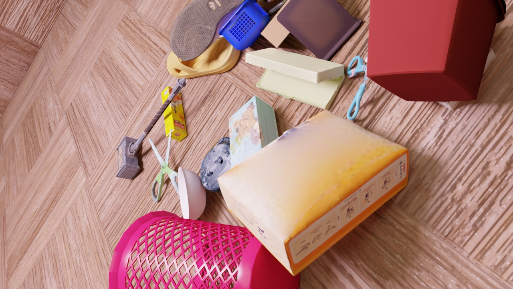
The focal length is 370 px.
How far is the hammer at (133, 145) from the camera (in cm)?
86.2
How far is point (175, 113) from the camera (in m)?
0.86
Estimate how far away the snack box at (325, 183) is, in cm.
46.7
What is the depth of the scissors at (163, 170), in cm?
80.3
